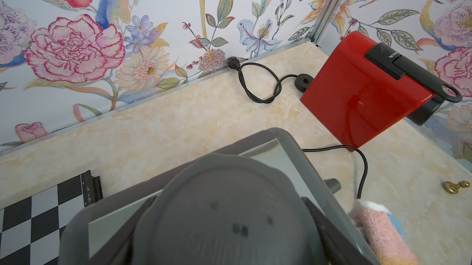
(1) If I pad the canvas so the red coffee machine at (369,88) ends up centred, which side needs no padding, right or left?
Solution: left
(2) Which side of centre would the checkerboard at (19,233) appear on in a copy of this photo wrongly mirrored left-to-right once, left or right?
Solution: right
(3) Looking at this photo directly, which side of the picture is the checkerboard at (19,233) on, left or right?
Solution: left
